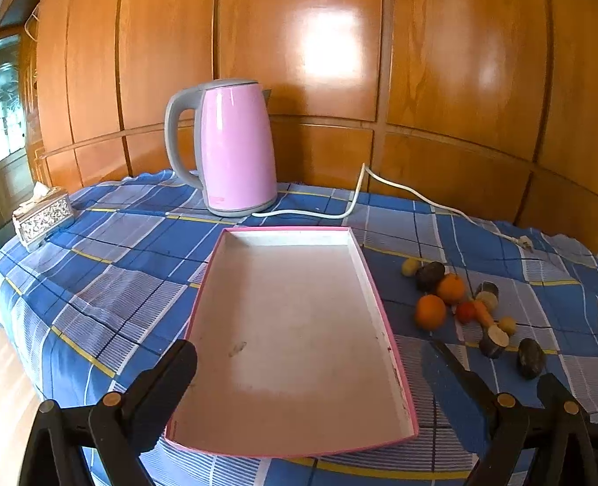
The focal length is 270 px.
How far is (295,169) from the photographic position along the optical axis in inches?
24.10

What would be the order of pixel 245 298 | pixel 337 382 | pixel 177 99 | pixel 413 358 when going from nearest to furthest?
1. pixel 337 382
2. pixel 413 358
3. pixel 245 298
4. pixel 177 99

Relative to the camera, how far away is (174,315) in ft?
0.915

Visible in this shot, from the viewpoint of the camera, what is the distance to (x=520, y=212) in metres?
0.489

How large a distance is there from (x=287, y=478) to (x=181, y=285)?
26.0 cm

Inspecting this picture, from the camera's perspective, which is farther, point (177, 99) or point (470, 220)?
point (470, 220)

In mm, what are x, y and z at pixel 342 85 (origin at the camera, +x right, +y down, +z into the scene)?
(86, -328, 485)

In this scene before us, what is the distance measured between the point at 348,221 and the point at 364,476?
1.286 ft

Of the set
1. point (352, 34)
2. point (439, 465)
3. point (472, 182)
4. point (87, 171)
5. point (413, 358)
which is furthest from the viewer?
point (87, 171)

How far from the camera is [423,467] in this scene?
5.42 inches

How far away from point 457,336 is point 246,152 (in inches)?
16.12

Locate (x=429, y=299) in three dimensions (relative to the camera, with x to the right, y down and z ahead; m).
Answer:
(0.141, 0.060, 0.262)

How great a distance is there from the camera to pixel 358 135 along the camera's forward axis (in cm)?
53.5

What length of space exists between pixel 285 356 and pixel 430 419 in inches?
5.79

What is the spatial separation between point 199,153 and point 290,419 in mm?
417

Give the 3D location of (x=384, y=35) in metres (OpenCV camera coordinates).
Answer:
(0.165, -0.419, 0.402)

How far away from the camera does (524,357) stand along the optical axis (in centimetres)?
19.4

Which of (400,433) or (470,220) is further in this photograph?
(470,220)

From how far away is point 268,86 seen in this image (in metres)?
0.525

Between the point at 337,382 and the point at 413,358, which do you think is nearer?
the point at 337,382

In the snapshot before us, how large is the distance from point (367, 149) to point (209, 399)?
532 millimetres

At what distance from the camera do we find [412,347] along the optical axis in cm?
24.7

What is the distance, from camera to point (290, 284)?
12.67 inches
